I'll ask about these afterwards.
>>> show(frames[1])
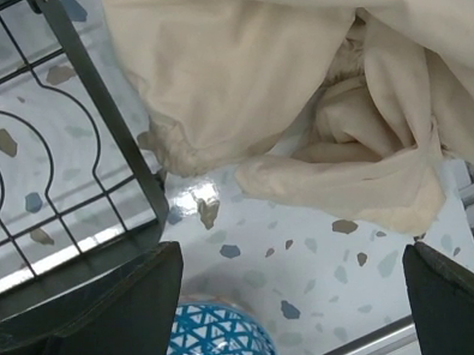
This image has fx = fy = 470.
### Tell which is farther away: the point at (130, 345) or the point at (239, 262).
the point at (239, 262)

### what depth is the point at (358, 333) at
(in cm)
39.7 centimetres

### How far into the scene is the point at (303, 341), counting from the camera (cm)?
39.7 centimetres

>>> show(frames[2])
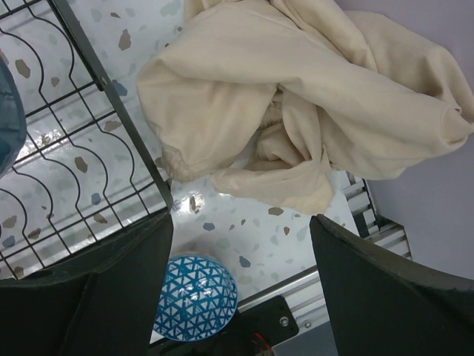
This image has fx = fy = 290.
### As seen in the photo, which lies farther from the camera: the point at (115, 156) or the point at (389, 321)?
the point at (115, 156)

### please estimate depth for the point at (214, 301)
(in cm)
39.2 centimetres

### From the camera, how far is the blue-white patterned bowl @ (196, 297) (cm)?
39.8 centimetres

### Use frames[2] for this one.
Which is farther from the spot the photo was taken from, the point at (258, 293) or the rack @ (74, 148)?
the point at (258, 293)

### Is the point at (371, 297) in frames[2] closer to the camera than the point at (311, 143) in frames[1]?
yep

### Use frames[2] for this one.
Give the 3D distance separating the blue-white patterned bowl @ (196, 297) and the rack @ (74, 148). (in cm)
24.7 centimetres

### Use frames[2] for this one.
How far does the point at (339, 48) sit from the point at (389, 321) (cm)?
26.4 centimetres

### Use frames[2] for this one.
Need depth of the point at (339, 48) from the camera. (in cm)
27.1 centimetres

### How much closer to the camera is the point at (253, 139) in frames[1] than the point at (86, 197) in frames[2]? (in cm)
7.9 centimetres

